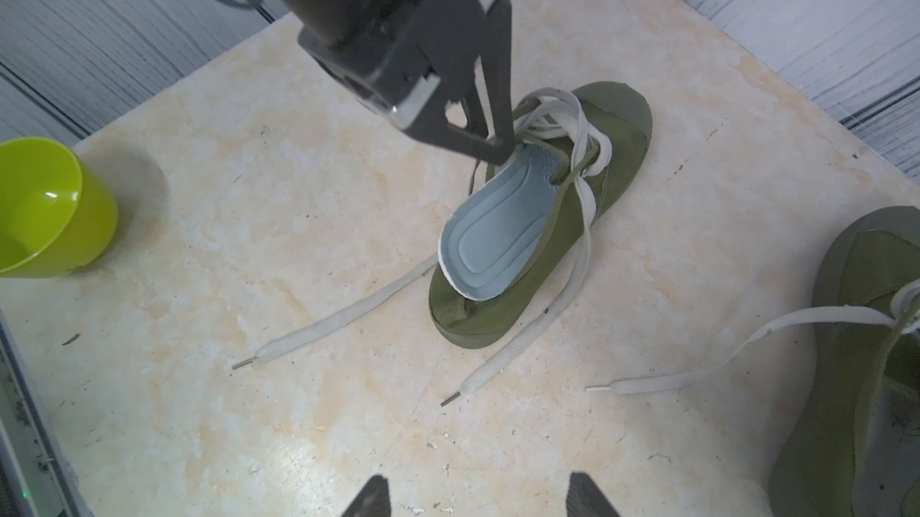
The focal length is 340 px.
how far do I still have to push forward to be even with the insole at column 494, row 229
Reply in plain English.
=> Along the gripper's pointing direction, the insole at column 494, row 229 lies ahead of the fingertips by 15.4 centimeters.
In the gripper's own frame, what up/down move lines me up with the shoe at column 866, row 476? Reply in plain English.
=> The gripper's vertical error to the shoe at column 866, row 476, expressed in its own frame, is 11.3 centimeters down.
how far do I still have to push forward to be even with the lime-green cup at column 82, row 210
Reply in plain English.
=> Along the gripper's pointing direction, the lime-green cup at column 82, row 210 lies ahead of the fingertips by 20.9 centimeters.
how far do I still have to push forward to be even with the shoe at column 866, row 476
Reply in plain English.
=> Along the gripper's pointing direction, the shoe at column 866, row 476 lies ahead of the fingertips by 8.5 centimeters.
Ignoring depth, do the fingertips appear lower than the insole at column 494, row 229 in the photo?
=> Yes.
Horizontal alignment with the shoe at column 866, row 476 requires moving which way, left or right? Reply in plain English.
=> Compared with the jaws, the shoe at column 866, row 476 is off to the right.
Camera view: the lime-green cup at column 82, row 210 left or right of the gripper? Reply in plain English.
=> The lime-green cup at column 82, row 210 is positioned to the gripper's left.
